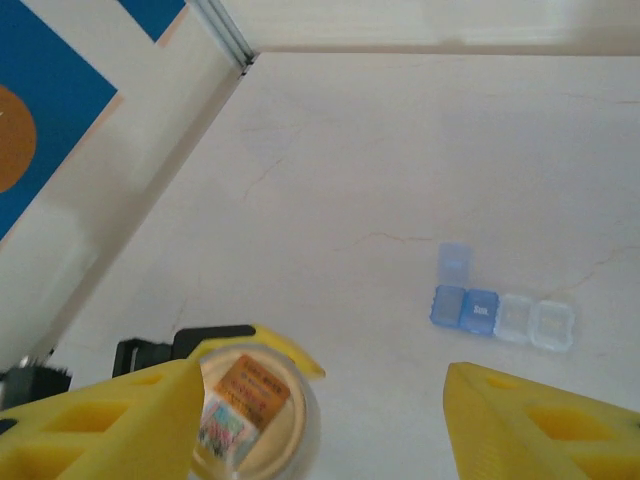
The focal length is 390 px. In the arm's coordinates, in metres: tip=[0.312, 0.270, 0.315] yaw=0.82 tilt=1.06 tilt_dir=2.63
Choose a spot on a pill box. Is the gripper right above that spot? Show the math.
Pill box: at (500, 317)
Spot straight below the gripper: (462, 449)
Error right in the picture: about 0.052 m
Error up in the picture: about 0.101 m
Picture right, in the arm's axes = (cos(yaw), sin(yaw)) = (cos(0.82), sin(0.82)) = (0.682, 0.731)
Picture up, in the arm's axes = (-sin(yaw), cos(yaw)) = (-0.731, 0.682)
Move = error right * picture right + error up * picture up = 0.052 * (0.682, 0.731) + 0.101 * (-0.731, 0.682) = (-0.038, 0.107) m
New position = tip + move = (0.312, 0.270) + (-0.038, 0.107) = (0.274, 0.377) m
Length of the move = sqrt((-0.038)^2 + 0.107^2) = 0.114 m
Lined up (within 0.02 m)? 0.114 >= 0.02, so no
